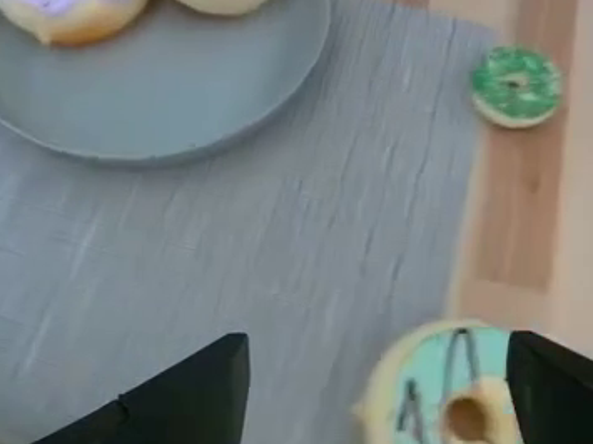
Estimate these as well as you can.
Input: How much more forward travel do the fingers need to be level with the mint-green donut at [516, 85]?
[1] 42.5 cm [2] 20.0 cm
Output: [2] 20.0 cm
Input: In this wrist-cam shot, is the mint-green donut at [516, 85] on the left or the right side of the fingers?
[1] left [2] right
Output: [2] right
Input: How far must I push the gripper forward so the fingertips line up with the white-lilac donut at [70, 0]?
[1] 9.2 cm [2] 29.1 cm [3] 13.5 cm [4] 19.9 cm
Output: [4] 19.9 cm
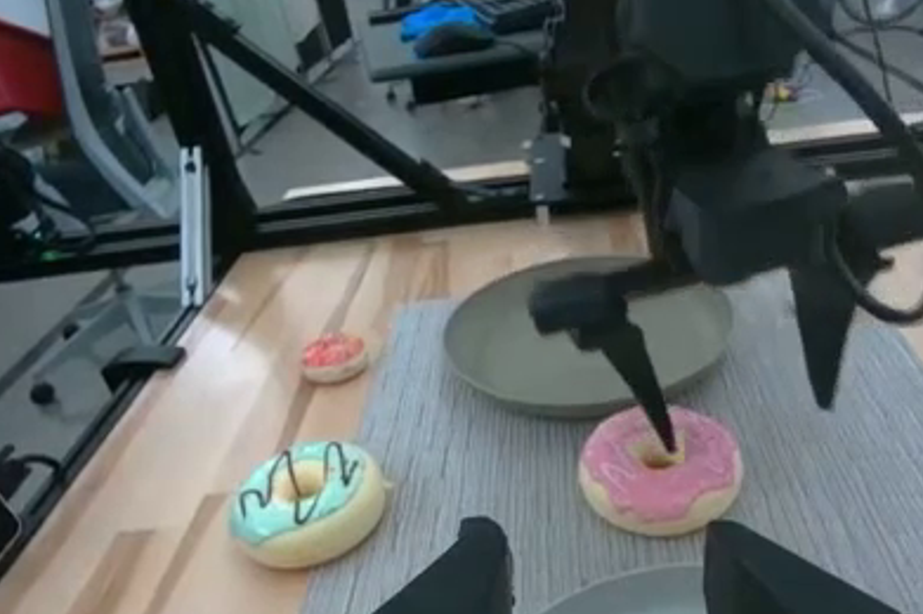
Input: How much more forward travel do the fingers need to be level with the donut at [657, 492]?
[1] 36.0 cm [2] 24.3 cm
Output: [2] 24.3 cm
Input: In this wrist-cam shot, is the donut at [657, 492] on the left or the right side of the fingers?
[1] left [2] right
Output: [2] right
